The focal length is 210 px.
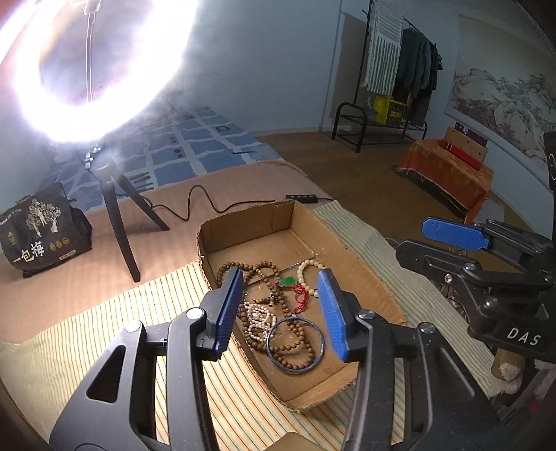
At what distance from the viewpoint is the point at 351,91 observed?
1.86 meters

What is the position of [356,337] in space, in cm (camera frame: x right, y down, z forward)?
(2.9, 4.4, 6.7)

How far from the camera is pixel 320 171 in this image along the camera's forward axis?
1.34m

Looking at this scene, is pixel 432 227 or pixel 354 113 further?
pixel 354 113

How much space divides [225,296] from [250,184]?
0.43 meters

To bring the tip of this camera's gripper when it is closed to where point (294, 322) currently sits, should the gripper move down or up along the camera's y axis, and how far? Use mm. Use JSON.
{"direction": "down", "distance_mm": 90}

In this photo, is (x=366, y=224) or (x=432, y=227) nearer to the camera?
(x=432, y=227)

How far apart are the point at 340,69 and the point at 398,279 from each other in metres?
2.08

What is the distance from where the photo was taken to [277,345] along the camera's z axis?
22.0cm

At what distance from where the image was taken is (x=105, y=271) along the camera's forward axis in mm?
268

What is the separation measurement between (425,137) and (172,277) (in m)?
3.35

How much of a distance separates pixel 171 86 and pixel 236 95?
0.76 meters

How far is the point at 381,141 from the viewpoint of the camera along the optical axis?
2039 mm

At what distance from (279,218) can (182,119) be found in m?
1.01

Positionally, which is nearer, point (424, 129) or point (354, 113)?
point (354, 113)

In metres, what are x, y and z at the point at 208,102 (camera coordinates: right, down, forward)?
(-0.507, -0.856, 1.339)

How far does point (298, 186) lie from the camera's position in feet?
1.69

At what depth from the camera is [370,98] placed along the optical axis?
6.387 ft

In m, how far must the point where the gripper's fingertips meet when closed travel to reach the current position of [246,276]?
0.17

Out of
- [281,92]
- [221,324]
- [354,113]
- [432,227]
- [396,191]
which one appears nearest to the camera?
[221,324]

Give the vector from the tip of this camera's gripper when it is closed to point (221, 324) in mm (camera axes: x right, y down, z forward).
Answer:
(-22, 6, -57)

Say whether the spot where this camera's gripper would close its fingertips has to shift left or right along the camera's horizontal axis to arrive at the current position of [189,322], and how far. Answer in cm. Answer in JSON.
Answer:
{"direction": "left", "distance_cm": 3.3}

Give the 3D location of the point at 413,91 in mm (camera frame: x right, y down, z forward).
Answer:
(1291, -1225, 1473)

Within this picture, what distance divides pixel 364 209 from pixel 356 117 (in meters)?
1.16

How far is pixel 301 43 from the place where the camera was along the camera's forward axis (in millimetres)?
1331

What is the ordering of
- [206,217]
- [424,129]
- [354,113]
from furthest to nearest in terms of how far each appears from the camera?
[424,129] > [354,113] > [206,217]

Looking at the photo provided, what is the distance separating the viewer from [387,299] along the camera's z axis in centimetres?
22.3
